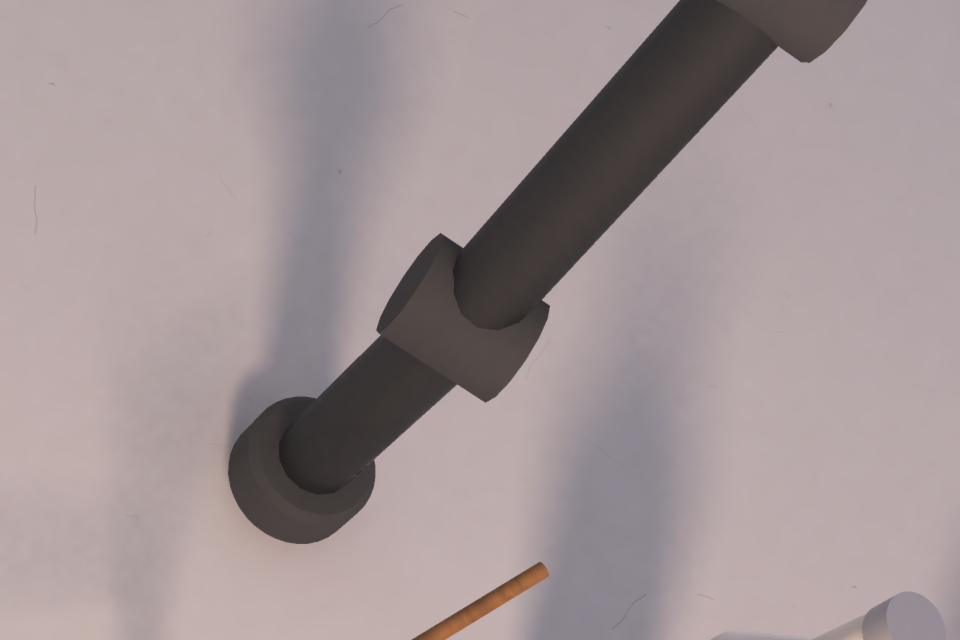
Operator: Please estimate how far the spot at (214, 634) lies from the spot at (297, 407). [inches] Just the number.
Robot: 4.8
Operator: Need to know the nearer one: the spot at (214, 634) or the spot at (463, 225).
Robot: spot at (214, 634)
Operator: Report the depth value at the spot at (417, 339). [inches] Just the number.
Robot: 39.7
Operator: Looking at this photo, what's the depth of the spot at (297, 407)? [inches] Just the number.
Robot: 45.8
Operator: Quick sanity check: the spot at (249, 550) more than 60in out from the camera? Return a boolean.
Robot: False
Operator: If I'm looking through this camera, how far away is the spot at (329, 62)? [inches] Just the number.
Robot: 51.9
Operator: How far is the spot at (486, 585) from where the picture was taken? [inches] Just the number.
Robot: 47.7
